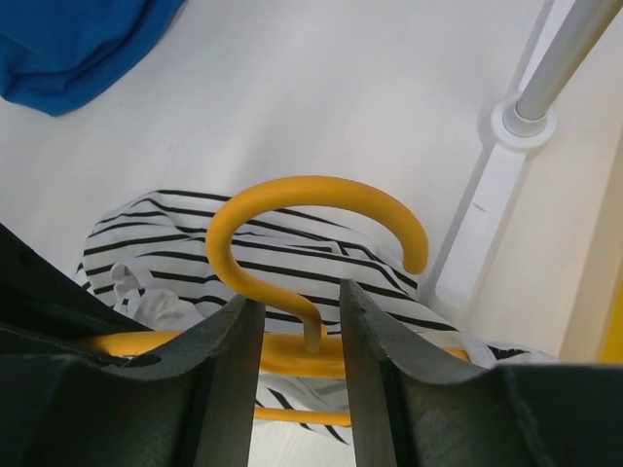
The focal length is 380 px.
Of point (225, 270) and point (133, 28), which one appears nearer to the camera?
point (225, 270)

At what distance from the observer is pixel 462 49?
0.39 m

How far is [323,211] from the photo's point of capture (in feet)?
1.20

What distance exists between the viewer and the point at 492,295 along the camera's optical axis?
330 mm

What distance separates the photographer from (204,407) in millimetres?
64

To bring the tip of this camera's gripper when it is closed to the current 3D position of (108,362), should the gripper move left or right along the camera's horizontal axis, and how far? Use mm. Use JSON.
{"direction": "left", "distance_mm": 81}

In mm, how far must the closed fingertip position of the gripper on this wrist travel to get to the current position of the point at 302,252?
161

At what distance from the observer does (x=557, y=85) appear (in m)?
0.27

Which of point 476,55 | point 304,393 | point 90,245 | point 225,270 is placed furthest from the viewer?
point 476,55

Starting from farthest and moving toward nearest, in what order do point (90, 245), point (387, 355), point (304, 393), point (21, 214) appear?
point (21, 214)
point (90, 245)
point (304, 393)
point (387, 355)

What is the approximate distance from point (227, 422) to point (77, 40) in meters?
0.47

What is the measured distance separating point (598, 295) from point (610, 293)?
1.0 centimetres

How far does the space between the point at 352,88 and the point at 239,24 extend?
155 mm

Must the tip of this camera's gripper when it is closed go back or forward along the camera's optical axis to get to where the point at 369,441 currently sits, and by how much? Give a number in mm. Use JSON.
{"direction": "back", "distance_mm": 63}

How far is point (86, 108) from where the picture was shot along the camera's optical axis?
43.0 centimetres

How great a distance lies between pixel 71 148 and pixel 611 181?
54.5 centimetres

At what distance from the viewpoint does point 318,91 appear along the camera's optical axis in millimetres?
396

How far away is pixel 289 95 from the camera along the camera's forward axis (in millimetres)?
400

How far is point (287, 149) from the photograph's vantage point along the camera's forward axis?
0.39 m

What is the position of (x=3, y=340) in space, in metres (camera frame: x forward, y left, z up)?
(0.133, 0.109, -0.037)

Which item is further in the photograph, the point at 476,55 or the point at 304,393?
the point at 476,55

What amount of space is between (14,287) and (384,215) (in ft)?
0.46

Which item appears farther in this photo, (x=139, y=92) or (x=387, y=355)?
(x=139, y=92)

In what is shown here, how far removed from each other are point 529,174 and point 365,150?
15.2cm

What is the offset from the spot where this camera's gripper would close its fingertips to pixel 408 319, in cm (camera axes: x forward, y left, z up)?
(13.7, -7.7, -4.2)

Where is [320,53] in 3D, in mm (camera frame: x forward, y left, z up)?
(406, -10, 196)

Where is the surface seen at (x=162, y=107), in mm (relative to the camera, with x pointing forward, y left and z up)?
(417, 164, 142)
